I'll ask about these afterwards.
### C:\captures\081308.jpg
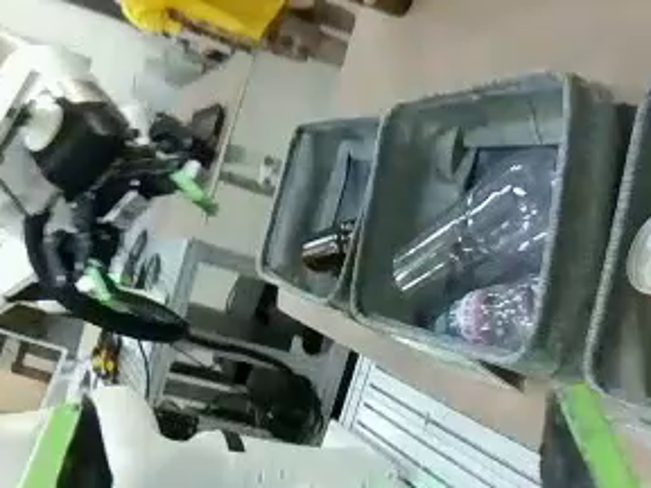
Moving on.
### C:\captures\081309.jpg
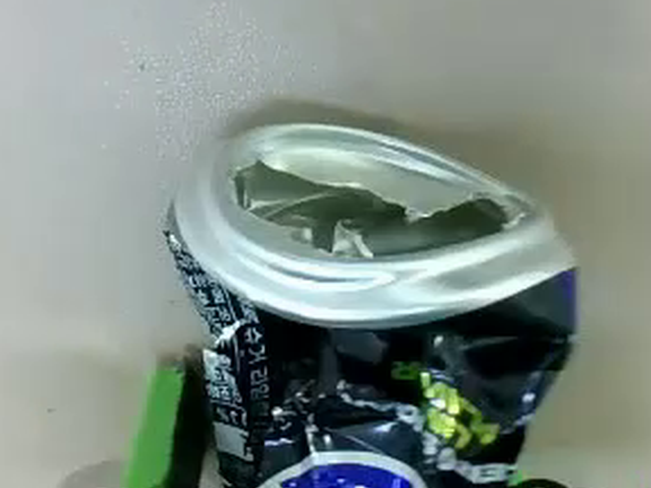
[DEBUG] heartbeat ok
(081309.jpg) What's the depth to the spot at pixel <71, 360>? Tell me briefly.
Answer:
About 16.0 cm.
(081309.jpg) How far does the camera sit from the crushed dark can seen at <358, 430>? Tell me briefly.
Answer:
11.7 cm.
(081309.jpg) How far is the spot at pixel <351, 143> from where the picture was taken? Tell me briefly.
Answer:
Maybe 13.4 cm.
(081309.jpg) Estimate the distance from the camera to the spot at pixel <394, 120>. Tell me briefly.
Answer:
Roughly 14.4 cm.
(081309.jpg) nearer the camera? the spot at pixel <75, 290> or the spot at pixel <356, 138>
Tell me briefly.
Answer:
The spot at pixel <356, 138> is the nearer one.
